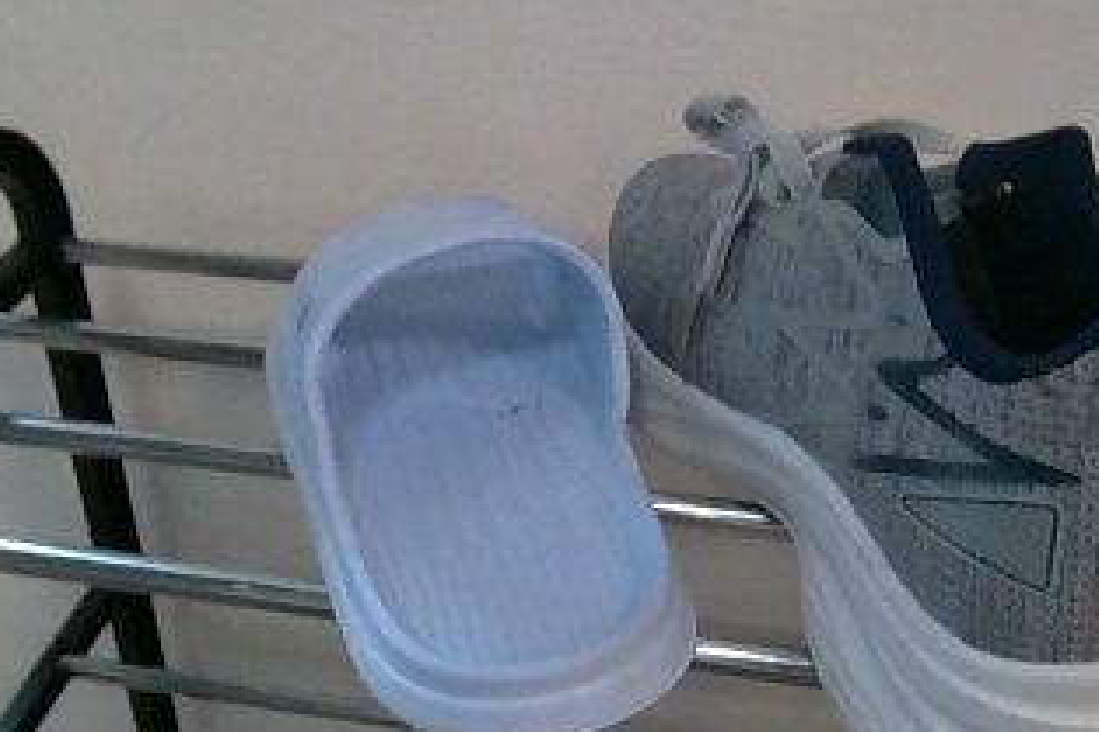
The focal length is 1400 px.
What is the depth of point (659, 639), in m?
0.328
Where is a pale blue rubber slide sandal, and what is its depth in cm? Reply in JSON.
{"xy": [449, 369], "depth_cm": 44.2}
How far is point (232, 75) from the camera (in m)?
0.527
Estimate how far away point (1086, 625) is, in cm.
27.1
